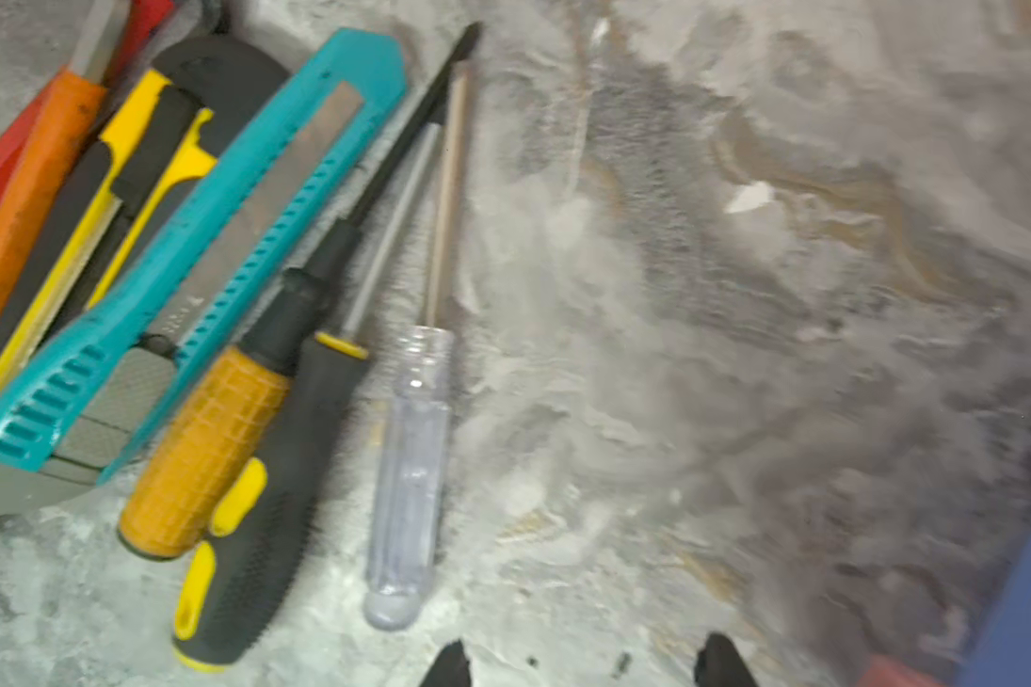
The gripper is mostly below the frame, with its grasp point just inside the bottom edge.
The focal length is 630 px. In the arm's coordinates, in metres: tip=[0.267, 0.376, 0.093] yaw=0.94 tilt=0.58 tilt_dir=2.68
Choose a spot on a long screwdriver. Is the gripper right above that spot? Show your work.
Long screwdriver: at (249, 558)
Where the gripper would land: (597, 547)
Error right in the picture ≈ -0.086 m
Error up in the picture ≈ 0.001 m
Picture right, in the arm's axes = (cos(yaw), sin(yaw)) = (cos(0.94), sin(0.94)) = (0.590, 0.808)
Picture up, in the arm's axes = (-sin(yaw), cos(yaw)) = (-0.808, 0.590)
Move = error right * picture right + error up * picture up = -0.086 * (0.590, 0.808) + 0.001 * (-0.808, 0.590) = (-0.052, -0.069) m
Target = tip + move = (0.267, 0.376) + (-0.052, -0.069) = (0.215, 0.307) m
Distance to move = sqrt((-0.052)^2 + (-0.069)^2) = 0.086 m
Lined up (within 0.02 m)? 0.086 >= 0.02, so no
